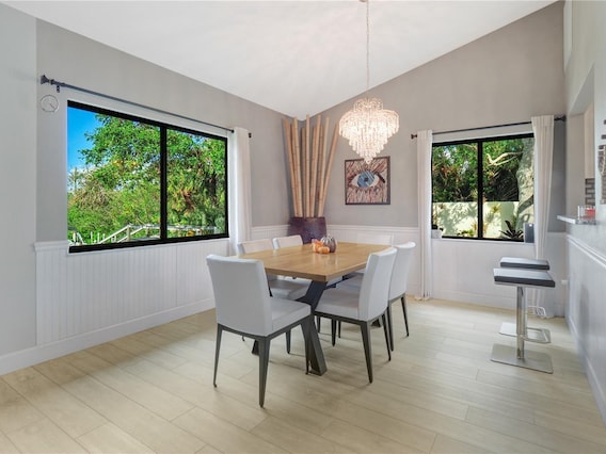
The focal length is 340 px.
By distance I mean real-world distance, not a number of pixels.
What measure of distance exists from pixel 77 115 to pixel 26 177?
717 mm

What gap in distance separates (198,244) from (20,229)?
5.44ft

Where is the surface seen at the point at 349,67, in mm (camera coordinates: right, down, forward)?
(580, -1999, 4299)

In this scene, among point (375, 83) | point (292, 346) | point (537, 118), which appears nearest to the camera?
point (292, 346)

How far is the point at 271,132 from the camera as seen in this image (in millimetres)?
4903

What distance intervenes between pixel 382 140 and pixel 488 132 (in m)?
1.73

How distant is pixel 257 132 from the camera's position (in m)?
4.67

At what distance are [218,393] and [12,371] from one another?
5.28 feet

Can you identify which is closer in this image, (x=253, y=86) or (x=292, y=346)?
(x=292, y=346)

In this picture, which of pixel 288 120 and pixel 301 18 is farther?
pixel 288 120

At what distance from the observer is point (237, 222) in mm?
4226

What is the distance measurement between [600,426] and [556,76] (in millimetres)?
3491

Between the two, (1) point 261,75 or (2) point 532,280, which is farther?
(1) point 261,75

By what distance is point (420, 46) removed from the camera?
4.09 m

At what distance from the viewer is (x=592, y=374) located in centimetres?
225

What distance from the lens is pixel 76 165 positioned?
2.95m

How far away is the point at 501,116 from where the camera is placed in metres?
4.05

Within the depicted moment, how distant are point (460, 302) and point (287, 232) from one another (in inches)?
100.0

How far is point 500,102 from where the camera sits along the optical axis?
4053 millimetres

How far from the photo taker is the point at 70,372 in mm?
2469

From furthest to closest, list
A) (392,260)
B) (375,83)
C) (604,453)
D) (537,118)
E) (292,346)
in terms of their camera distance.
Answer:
(375,83) > (537,118) > (292,346) > (392,260) > (604,453)

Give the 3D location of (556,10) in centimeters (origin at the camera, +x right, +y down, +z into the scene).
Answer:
(273, -234, 373)

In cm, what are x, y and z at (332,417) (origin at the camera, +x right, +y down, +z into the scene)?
(16, 107, 193)
